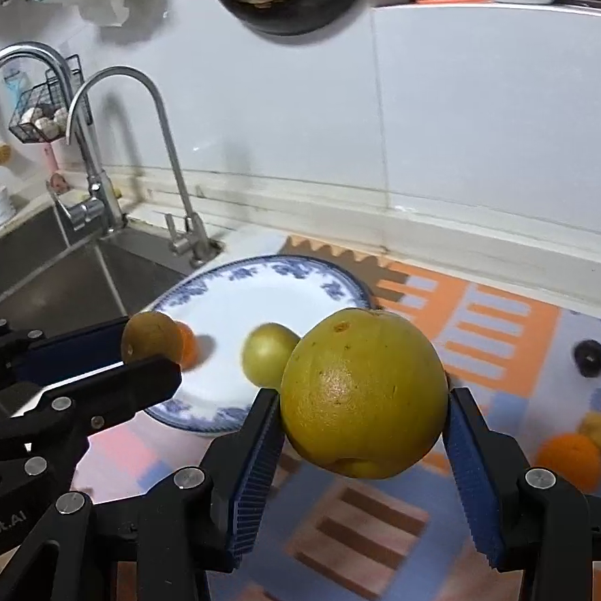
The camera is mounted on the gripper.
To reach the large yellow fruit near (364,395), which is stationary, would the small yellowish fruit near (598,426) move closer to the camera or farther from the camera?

closer

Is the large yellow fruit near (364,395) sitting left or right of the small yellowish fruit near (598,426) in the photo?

left

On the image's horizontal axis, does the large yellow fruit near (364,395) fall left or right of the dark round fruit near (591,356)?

left

